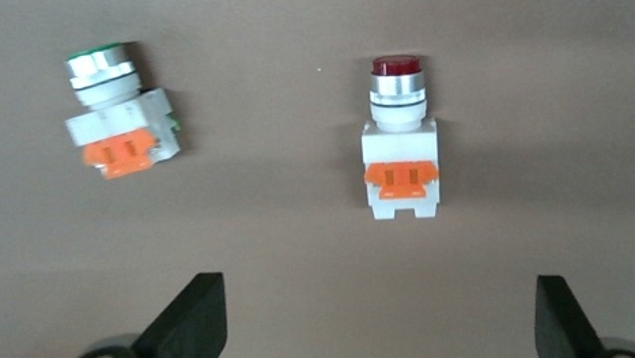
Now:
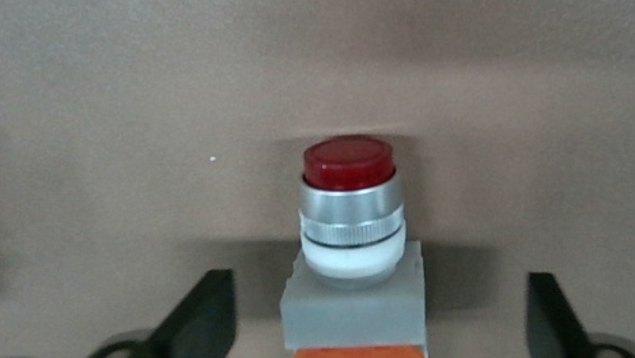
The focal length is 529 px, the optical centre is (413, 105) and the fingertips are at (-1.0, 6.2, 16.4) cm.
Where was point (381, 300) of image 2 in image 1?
[414, 136]
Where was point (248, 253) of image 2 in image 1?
[339, 126]
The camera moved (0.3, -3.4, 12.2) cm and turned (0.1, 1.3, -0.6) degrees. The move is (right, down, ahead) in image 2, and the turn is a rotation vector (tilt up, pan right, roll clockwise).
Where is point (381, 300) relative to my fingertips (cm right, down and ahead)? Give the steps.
Same point in image 1: (414, 136)
Lens distortion: small
Without the rotation = (414, 136) rotated by (-0.1, -1.3, 0.6) degrees = (402, 137)
Parallax in y = 137 - 300 = -163 px
Pixels from centre = 137 - 105 = 32 px
Depth = (focal length * move down - pixels from centre * move ahead) / parallax = (529 * (-3.4) - 32 * 12.2) / (-163) = (-1798.6 - 390.4) / (-163) = -2189 / (-163) = 13.4 cm
Right of the camera = (x - centre x) * depth / focal length = (381 - 413) * 13.4 / 529 = -0.8 cm
Down from the camera = (y - centre y) * depth / focal length = (300 - 105) * 13.4 / 529 = 4.9 cm
Offset = (right, down, depth) - fingertips = (-0.8, 4.9, 13.4) - (-1.0, 6.2, 16.4) = (0.2, -1.3, -3.0) cm
Would the fingertips close on that exact spot? maybe
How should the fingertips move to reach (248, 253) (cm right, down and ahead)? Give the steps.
Same point in image 1: (339, 126)
Lens distortion: small
Without the rotation = (339, 126) rotated by (-0.1, -1.3, 0.6) degrees = (326, 126)
Parallax in y = 126 - 253 = -127 px
Pixels from centre = 126 - 105 = 21 px
Depth = (focal length * move down - pixels from centre * move ahead) / parallax = (529 * (-3.4) - 21 * 12.2) / (-127) = (-1798.6 - 256.2) / (-127) = -2054.8 / (-127) = 16.2 cm
Right of the camera = (x - centre x) * depth / focal length = (248 - 413) * 16.2 / 529 = -5.1 cm
Down from the camera = (y - centre y) * depth / focal length = (253 - 105) * 16.2 / 529 = 4.5 cm
Offset = (right, down, depth) - fingertips = (-5.1, 4.5, 16.2) - (-1.0, 6.2, 16.4) = (-4.1, -1.7, -0.2) cm
Would the fingertips close on that exact spot? maybe
